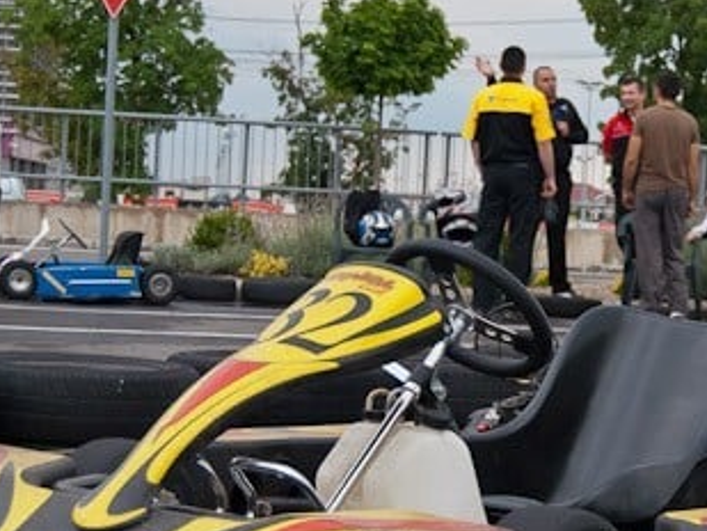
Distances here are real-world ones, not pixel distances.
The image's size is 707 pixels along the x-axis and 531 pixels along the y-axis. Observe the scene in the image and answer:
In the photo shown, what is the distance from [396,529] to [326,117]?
34.6 metres

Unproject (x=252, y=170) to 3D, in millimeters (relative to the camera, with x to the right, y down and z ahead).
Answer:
(-1028, -973, 22384)

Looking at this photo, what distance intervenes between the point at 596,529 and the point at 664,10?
5461cm

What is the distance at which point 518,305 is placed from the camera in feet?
17.4

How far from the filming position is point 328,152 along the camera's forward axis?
2213 centimetres

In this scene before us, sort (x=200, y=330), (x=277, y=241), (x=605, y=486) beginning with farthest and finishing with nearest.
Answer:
(x=277, y=241), (x=200, y=330), (x=605, y=486)

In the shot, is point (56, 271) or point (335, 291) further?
point (56, 271)

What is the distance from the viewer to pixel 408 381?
16.6ft

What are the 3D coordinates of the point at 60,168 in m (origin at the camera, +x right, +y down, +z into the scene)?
(-3.15, -1.05, 23.70)

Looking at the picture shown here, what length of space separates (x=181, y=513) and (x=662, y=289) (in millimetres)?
10731

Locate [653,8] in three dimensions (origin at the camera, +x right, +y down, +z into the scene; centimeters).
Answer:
(815, -701, 5872)

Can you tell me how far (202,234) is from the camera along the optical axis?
64.2 ft

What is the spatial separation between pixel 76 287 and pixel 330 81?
991 centimetres

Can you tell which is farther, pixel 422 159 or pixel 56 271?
pixel 422 159

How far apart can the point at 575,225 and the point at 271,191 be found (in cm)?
438

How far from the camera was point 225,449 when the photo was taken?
553 cm

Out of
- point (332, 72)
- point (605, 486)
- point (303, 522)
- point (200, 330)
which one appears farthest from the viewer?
point (332, 72)

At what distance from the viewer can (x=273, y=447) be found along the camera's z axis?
18.5 ft

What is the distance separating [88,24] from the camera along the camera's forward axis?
122 ft

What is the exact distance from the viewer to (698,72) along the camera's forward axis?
57.7 metres

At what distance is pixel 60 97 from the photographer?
4775 cm

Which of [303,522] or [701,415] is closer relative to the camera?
[303,522]

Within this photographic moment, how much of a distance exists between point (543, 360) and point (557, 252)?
11.5 meters
